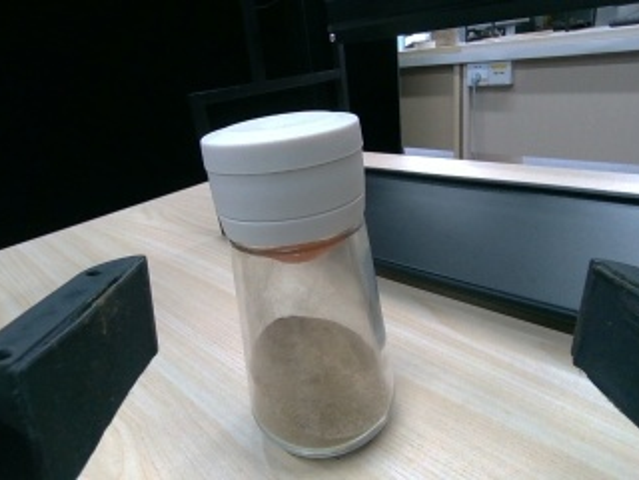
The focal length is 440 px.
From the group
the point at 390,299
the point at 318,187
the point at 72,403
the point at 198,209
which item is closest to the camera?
the point at 72,403

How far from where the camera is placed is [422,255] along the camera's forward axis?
1.148 ft

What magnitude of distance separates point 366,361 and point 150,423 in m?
0.120

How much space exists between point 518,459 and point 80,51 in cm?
126.5

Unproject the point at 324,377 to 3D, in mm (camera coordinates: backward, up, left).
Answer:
(-180, -57, -2)

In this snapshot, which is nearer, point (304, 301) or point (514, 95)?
point (304, 301)

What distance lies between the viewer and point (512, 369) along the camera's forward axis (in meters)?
0.229

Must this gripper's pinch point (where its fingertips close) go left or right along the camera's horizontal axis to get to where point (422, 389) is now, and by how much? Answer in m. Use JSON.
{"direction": "right", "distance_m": 0.044}

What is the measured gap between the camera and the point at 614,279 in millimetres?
80

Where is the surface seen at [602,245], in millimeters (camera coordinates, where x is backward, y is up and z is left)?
(-334, -4, -219)

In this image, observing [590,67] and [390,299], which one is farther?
[590,67]

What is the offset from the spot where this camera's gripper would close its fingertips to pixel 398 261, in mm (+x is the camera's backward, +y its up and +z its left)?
(-231, -10, -53)

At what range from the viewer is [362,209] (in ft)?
0.553

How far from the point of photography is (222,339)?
0.281 meters

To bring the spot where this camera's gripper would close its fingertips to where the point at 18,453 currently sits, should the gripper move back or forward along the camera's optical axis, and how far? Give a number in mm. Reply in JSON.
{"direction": "back", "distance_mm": 55}

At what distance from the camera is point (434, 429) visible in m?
0.200

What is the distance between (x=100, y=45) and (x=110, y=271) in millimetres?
1266

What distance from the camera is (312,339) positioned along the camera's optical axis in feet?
0.572

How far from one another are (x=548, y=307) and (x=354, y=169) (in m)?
0.185

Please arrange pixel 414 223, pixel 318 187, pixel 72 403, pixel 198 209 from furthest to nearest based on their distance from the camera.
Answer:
1. pixel 198 209
2. pixel 414 223
3. pixel 318 187
4. pixel 72 403

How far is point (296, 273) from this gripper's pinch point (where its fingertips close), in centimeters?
5.6

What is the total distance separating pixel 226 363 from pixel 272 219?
0.138m

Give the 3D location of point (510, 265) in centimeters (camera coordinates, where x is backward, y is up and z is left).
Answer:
(-32.2, -1.9, -14.2)

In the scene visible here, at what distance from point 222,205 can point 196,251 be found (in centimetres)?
26.5

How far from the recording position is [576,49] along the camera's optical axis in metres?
1.342

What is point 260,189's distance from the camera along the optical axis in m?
0.150

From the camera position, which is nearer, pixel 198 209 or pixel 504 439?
pixel 504 439
